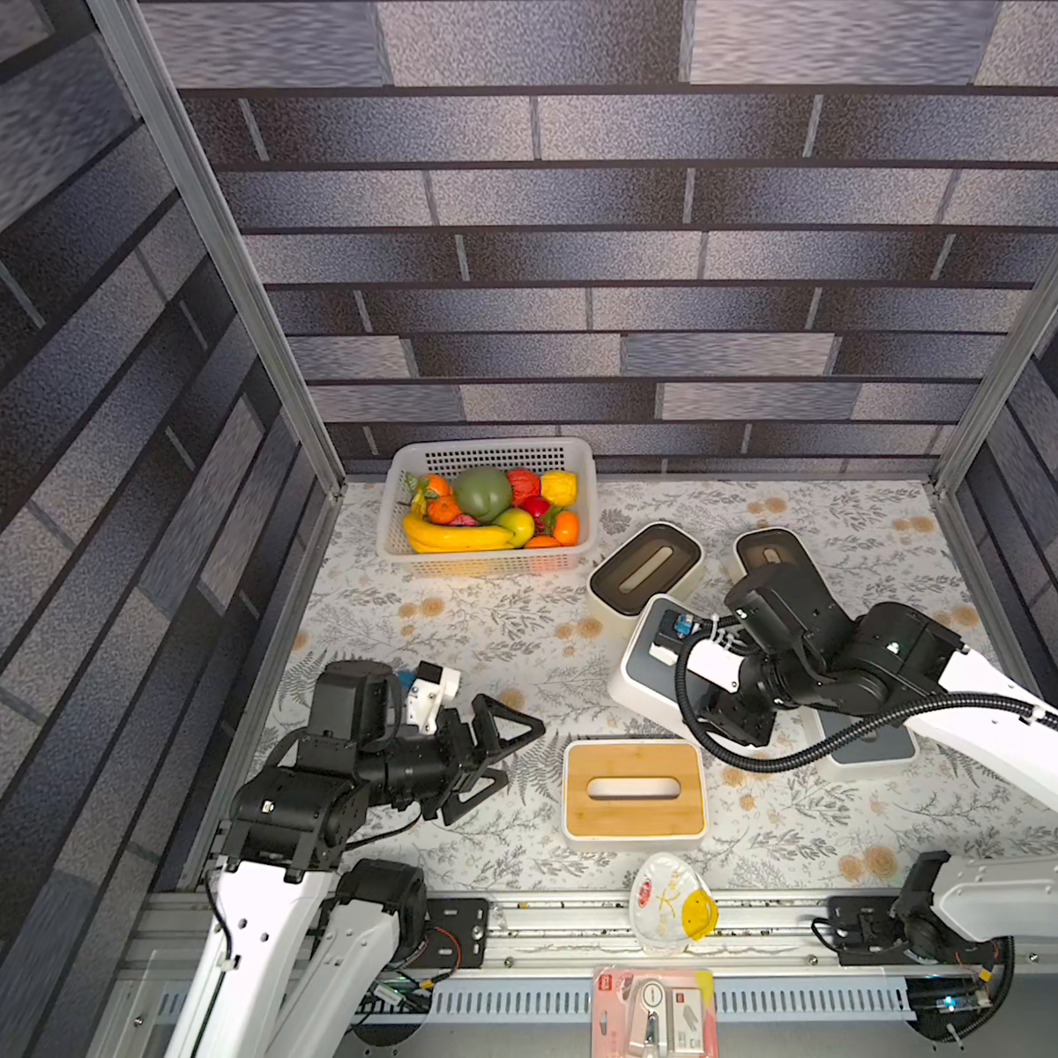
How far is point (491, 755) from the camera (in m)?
0.575
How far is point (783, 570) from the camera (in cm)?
53.1
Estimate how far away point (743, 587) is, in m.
0.560
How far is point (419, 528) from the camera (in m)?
1.017
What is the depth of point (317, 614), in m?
1.041
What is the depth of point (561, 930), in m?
0.769
